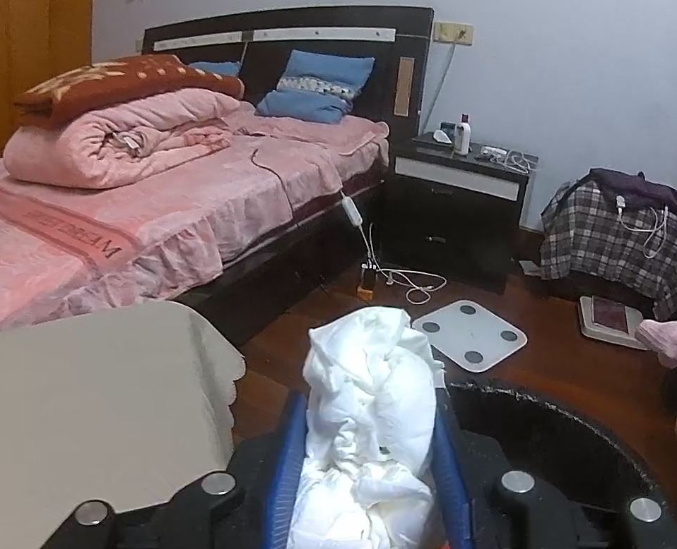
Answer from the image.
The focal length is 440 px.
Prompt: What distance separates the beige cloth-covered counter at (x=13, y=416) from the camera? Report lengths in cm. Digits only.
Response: 32.9

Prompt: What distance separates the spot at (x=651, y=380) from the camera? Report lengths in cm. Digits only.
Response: 107.7

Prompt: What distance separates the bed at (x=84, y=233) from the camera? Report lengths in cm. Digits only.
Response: 84.7

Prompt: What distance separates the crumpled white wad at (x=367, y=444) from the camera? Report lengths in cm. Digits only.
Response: 10.1

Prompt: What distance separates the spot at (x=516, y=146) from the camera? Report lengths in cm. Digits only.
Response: 160.9

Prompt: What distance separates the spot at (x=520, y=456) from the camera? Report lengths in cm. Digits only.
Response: 36.9

